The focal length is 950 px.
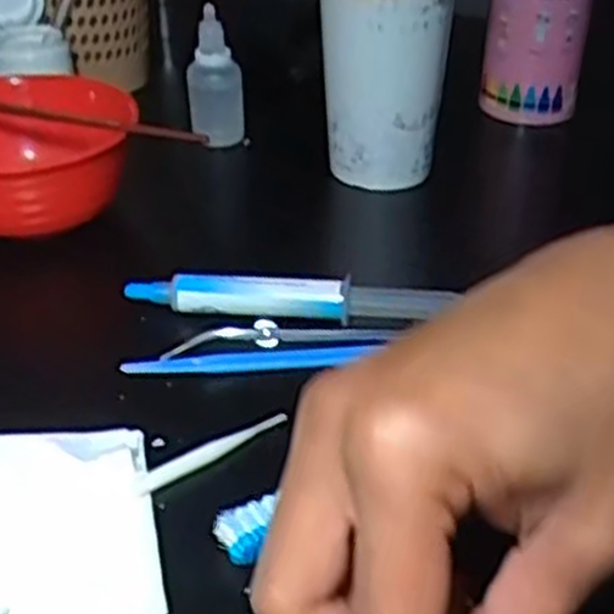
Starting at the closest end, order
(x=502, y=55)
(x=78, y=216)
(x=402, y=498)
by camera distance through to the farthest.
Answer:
(x=402, y=498) → (x=78, y=216) → (x=502, y=55)

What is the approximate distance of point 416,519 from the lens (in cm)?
20.5

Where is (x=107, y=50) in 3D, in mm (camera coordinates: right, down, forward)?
(-120, -155, 597)

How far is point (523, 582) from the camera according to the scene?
0.227 metres

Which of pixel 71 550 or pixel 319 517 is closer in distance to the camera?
pixel 319 517

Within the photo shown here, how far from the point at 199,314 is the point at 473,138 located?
0.818 feet

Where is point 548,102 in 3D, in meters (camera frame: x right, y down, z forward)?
(0.148, -0.124, 0.578)

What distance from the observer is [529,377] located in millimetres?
214

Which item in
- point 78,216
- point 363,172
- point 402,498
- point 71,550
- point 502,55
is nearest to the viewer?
point 402,498

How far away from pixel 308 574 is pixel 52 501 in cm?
12.5

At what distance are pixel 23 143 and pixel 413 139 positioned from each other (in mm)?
197

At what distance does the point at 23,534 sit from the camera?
30.8 centimetres

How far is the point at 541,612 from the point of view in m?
0.227

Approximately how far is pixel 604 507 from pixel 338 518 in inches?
2.51

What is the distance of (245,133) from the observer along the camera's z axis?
0.566 m

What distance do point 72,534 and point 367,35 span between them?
10.82 inches

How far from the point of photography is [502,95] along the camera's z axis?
0.583 meters

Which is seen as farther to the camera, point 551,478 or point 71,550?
point 71,550

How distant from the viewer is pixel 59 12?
1.892 feet

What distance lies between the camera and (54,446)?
0.339 metres

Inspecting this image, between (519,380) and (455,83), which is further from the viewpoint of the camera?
(455,83)

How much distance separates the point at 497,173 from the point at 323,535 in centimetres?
40.7

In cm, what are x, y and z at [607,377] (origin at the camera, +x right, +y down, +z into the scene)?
(7.1, 1.6, 21.9)
